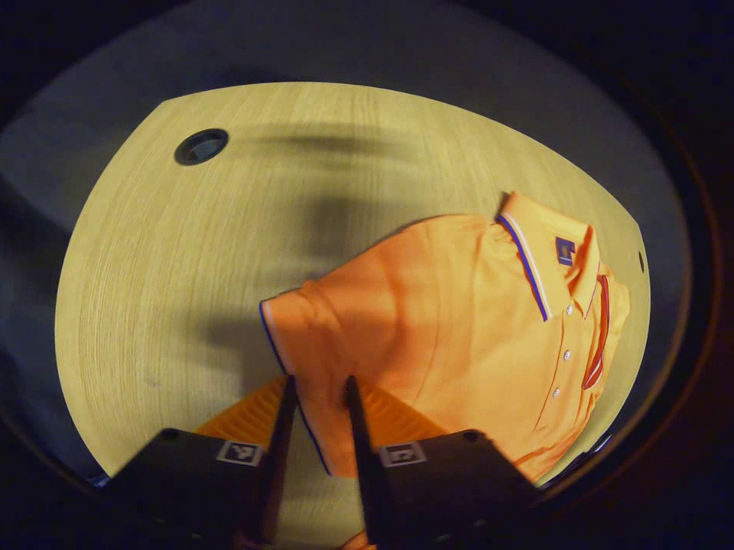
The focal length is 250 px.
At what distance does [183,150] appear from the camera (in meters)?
0.16

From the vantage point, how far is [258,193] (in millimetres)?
158

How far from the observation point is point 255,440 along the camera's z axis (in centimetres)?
6.4

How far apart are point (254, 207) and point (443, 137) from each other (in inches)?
7.70

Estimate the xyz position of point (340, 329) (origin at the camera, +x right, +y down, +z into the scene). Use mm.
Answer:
(-15, 37, 142)

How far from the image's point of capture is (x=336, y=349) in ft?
0.46

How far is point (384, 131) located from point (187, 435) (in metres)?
0.27

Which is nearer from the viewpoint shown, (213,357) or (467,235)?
(213,357)

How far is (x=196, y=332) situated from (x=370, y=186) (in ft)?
0.57

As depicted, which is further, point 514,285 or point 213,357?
point 514,285

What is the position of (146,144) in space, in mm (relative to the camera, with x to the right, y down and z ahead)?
(-229, -171, 147)

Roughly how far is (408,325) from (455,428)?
0.10 meters

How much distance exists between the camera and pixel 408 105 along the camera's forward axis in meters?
0.21

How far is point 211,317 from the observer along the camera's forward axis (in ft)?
0.44

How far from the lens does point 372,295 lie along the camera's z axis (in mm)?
150

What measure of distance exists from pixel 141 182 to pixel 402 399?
0.30 metres

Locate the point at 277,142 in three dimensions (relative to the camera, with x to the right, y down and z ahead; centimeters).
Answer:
(-7.1, -13.1, 17.1)

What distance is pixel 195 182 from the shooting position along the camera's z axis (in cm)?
15.0

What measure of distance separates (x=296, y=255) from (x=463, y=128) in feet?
0.79

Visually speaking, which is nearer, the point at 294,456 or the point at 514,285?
the point at 294,456

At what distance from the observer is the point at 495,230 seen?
183 mm
